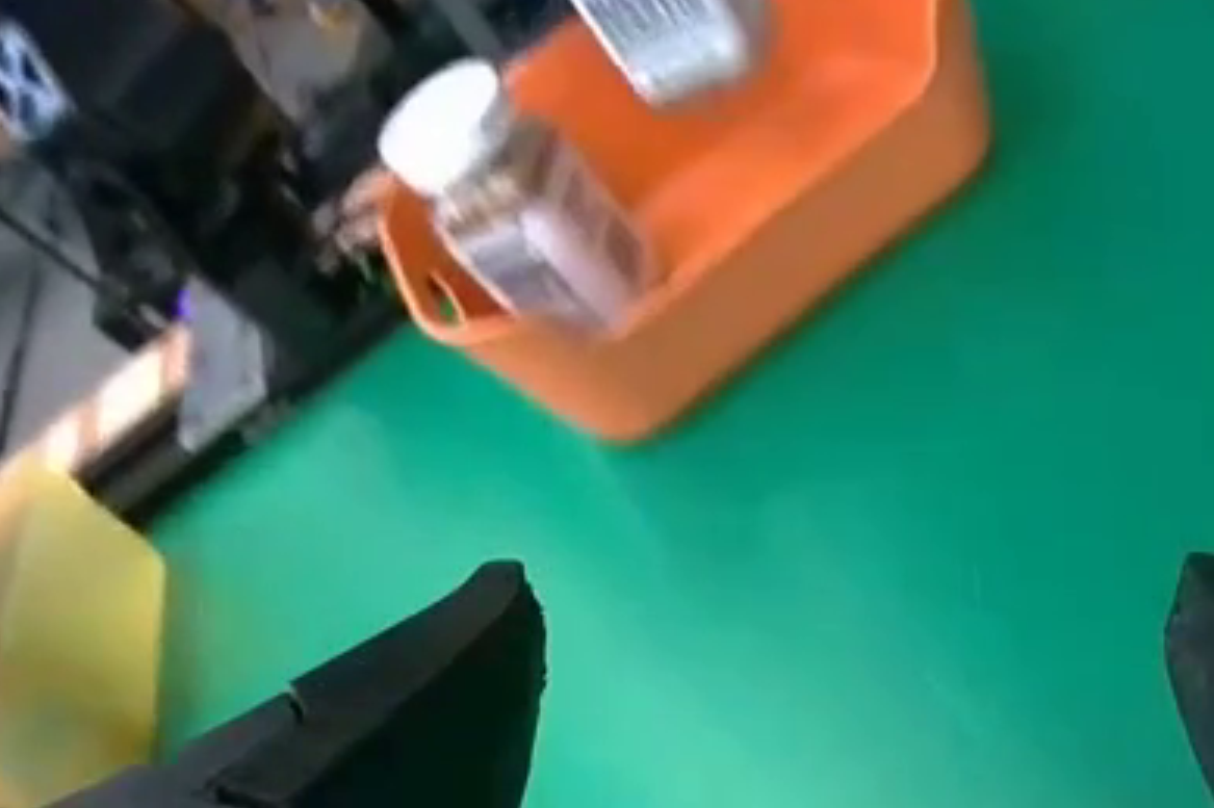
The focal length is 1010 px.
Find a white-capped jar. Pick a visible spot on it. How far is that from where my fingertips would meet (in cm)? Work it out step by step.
Where the fingertips would meet: pixel (855, 613), depth ≈ 11.0 cm
White-capped jar: pixel (535, 226), depth ≈ 31.7 cm
Forward = object depth - fingertip depth = 31.7 - 11.0 = 20.7 cm
Right of the fingertips ≈ -8.1 cm
Down from the fingertips ≈ -8.5 cm
Straight-line distance = sqrt(forward^2 + right^2 + down^2) = sqrt(20.7^2 + (-8.1)^2 + (-8.5)^2) = 23.8 cm
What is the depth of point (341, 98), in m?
2.424
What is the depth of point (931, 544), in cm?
26.9
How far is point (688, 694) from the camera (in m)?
0.279
